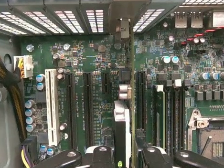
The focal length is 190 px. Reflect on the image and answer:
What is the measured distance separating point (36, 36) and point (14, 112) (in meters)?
0.089

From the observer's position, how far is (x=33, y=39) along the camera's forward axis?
0.213 metres

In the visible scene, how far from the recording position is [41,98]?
214mm

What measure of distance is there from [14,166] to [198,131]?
0.216 meters

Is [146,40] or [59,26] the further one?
[146,40]

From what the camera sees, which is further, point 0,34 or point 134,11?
point 0,34

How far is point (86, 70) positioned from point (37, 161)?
119 mm

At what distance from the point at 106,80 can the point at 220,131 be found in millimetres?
153

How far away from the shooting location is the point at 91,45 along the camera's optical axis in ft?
0.711

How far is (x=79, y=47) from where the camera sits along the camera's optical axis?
0.709ft

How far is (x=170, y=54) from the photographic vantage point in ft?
0.725

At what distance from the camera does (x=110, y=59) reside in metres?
0.219

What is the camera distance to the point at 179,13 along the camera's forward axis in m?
0.201

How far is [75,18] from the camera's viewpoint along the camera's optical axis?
0.464 ft

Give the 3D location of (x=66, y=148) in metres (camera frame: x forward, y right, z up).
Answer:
(0.226, -0.054, -0.077)

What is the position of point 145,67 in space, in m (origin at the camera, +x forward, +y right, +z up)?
(0.221, 0.039, 0.020)

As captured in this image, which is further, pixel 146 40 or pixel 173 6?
pixel 146 40
